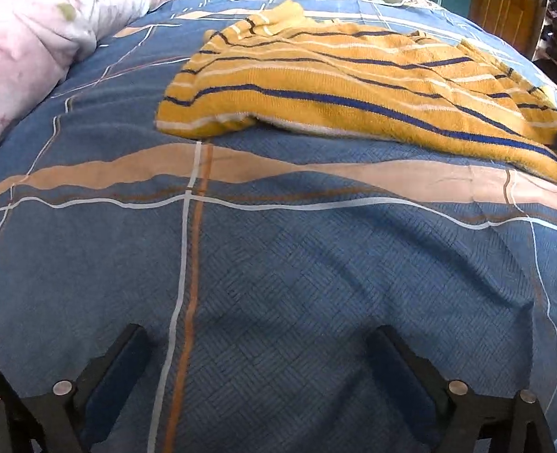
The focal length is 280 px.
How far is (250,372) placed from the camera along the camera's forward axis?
10.2cm

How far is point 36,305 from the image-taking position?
128 millimetres

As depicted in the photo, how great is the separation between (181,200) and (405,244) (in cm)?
12.1

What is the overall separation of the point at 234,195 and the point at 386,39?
0.720 feet

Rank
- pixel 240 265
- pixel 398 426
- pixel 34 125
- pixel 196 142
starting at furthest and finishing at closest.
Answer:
1. pixel 34 125
2. pixel 196 142
3. pixel 240 265
4. pixel 398 426

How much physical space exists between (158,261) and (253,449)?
9.8 cm

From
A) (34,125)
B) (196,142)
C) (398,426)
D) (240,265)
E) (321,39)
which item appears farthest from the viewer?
(34,125)

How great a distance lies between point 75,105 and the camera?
0.870 feet

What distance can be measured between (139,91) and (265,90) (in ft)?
0.59

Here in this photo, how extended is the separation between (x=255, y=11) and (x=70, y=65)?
34.8cm

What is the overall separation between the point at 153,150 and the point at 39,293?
0.13 meters

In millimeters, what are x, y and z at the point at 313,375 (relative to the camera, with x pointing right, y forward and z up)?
(15, 101, -58)

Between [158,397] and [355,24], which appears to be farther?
[355,24]

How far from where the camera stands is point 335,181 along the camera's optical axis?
150mm

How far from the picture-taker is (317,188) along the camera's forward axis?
149 millimetres

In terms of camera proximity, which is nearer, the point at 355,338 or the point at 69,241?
the point at 355,338

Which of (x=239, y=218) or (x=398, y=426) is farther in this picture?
(x=239, y=218)

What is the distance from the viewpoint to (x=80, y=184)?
17.2cm

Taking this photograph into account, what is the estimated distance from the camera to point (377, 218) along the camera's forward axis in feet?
0.45

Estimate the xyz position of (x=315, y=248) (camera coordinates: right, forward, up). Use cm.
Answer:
(1.7, 13.2, -1.0)

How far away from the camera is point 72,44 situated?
282mm

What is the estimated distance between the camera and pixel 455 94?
17.3cm

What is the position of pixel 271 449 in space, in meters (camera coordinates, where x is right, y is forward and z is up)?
(-0.001, 0.085, -0.085)
